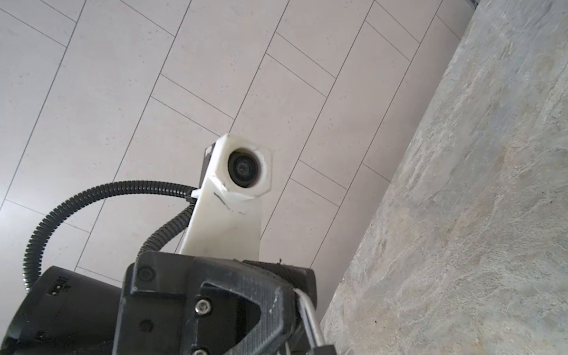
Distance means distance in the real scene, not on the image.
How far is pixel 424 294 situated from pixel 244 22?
0.509m

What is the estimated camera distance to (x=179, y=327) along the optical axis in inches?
6.28

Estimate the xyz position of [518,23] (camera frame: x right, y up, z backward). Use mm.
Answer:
(361, 218, -497)

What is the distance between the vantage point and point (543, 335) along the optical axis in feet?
0.813

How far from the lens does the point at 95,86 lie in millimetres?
576

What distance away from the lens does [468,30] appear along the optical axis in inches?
24.12

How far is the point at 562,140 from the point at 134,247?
0.645 metres

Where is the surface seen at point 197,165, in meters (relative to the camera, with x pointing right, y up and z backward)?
(-0.150, 0.014, -0.607)

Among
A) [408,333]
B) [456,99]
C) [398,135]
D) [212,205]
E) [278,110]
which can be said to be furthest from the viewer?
[398,135]

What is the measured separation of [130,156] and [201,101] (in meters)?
0.145

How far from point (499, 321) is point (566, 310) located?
0.063 metres

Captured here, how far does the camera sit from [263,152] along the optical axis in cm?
20.9

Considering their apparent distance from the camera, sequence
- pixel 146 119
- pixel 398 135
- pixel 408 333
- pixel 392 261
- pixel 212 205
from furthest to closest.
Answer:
pixel 398 135
pixel 146 119
pixel 392 261
pixel 408 333
pixel 212 205

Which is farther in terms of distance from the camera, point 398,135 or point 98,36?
point 398,135

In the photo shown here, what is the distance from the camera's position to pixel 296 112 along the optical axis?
637mm

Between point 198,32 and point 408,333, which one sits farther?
point 198,32

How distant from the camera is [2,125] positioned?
0.555m

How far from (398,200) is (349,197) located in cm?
12.9

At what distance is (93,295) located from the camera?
21.5 cm

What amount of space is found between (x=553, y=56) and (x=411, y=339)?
0.388 metres

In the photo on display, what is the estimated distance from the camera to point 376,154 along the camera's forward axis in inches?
26.48

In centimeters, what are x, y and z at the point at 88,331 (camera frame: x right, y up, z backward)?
(-12.2, -9.2, -20.6)

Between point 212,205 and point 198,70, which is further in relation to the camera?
point 198,70
